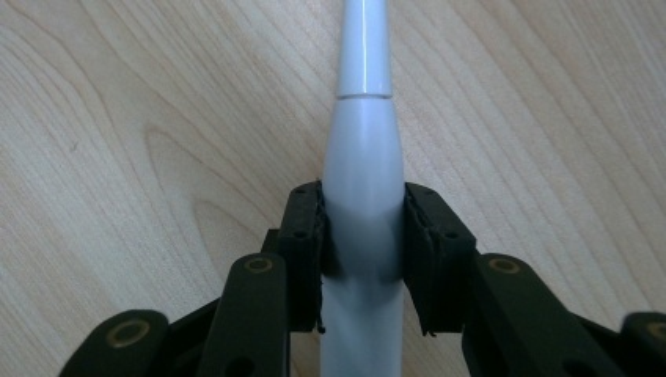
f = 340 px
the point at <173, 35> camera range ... 11.0 cm
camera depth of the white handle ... 8.1 cm
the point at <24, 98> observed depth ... 11.3 cm
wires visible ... no
